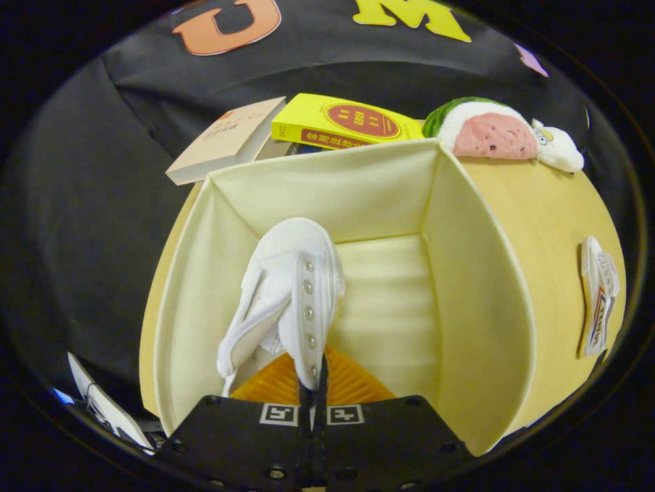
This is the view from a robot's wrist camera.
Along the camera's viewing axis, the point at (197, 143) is 31.5 cm out.
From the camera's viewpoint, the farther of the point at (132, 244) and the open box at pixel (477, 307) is the point at (132, 244).
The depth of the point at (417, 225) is 23.8 cm.
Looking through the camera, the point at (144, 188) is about 53.1 cm away.
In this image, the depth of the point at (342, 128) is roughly 29.5 cm.
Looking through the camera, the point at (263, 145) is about 30.4 cm away.
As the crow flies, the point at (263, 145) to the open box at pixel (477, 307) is 35.9 cm.
